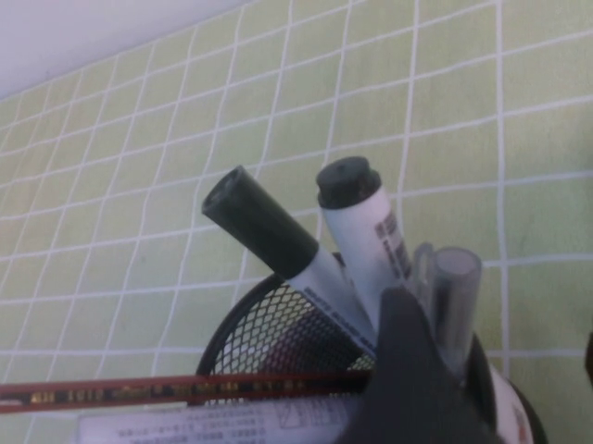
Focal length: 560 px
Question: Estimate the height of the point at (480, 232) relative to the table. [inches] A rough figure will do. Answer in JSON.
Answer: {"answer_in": 0}

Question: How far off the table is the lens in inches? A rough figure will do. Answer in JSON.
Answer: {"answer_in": 9}

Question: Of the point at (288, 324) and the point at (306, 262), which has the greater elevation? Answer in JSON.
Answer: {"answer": "point at (306, 262)"}

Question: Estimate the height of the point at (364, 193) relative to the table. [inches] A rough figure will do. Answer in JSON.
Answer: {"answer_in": 5}

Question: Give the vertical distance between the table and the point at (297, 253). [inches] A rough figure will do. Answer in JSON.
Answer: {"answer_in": 5}

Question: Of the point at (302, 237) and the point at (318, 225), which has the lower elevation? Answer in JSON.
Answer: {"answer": "point at (318, 225)"}

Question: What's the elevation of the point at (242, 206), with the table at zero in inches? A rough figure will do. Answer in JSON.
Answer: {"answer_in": 5}

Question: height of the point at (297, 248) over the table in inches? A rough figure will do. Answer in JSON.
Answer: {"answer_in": 5}

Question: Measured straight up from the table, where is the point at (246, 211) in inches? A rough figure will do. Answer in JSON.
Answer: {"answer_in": 5}

